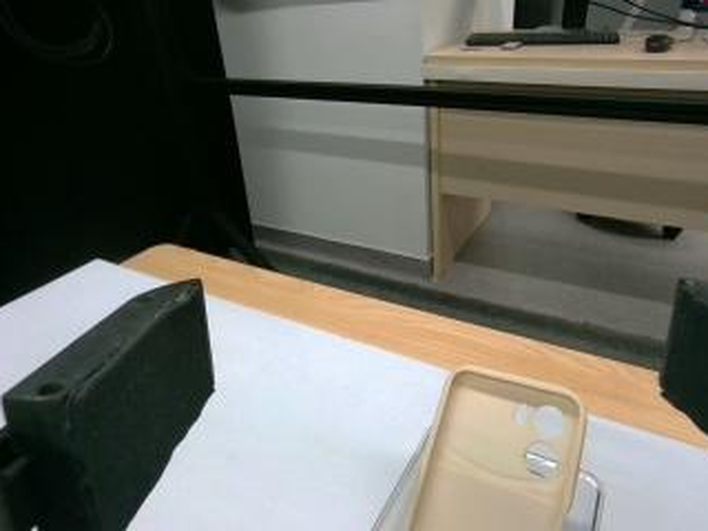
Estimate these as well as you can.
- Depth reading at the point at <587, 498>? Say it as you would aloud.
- twenty-four centimetres
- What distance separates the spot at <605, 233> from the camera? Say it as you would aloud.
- one hundred eighty-eight centimetres
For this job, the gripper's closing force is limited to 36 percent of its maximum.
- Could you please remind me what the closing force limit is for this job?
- 36 percent of maximum
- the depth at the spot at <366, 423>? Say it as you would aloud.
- thirty-nine centimetres
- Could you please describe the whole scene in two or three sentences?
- A beige phone case rests on a clear or shiny stand on a white-covered wooden table, with dark gripper fingers at either side of the view. Behind it, another light wooden desk holds a keyboard and a mouse. The floor is grey, and a large black area fills the upper left.
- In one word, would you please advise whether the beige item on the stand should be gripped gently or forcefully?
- Gently
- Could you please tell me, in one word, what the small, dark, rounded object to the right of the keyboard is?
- Mouse
